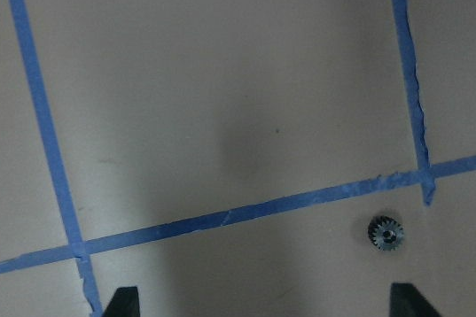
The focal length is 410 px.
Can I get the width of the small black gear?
26mm.
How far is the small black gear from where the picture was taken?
281mm.
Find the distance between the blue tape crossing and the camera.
279mm.
